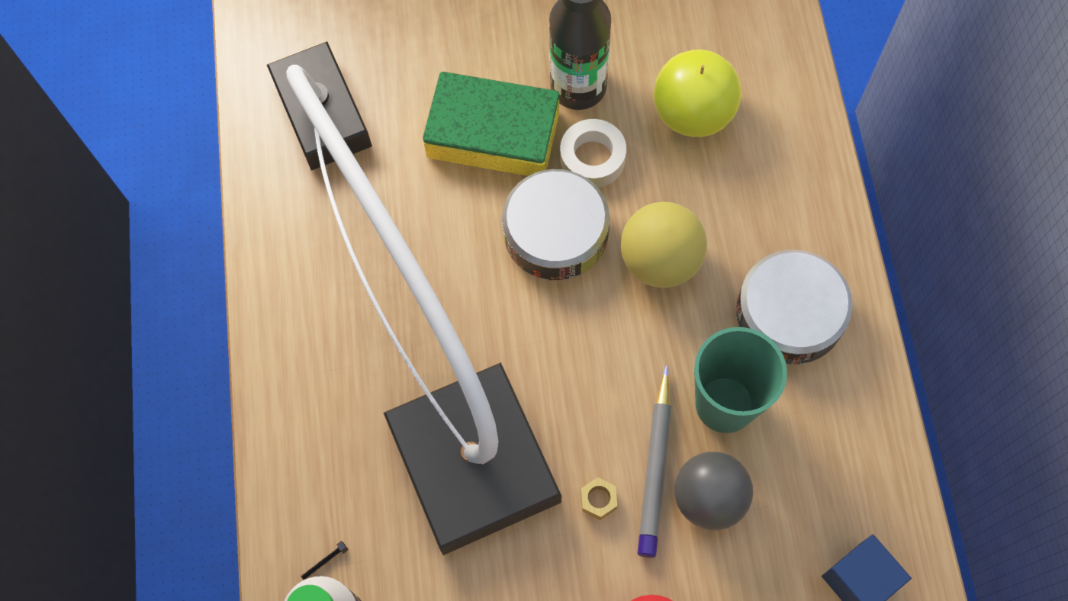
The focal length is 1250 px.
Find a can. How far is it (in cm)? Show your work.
Position in the image: (796, 303)
Edges: (752, 268), (839, 337)
Span in pixels = sqrt((839 - 752)^2 + (337 - 268)^2) = 111 px
Physical span: about 8.4 cm
Distance = focal length * physical span / span in pixels = 1250 * 8.4 / 111 = 94.6 cm
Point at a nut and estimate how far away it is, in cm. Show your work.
Position in the image: (604, 487)
Edges: (597, 477), (600, 519)
Span in pixels = sqrt((600 - 597)^2 + (519 - 477)^2) = 42 px
Physical span: about 3.1 cm
Distance = focal length * physical span / span in pixels = 1250 * 3.1 / 42 = 92.3 cm
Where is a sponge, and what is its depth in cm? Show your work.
Position in the image: (491, 123)
Edges: (429, 113), (554, 135)
Span in pixels = sqrt((554 - 429)^2 + (135 - 113)^2) = 127 px
Physical span: about 10.3 cm
Distance = focal length * physical span / span in pixels = 1250 * 10.3 / 127 = 101.4 cm
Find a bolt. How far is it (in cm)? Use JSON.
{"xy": [327, 558], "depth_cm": 91.6}
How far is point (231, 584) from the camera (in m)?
1.539
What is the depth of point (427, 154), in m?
1.027
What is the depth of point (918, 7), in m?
1.458
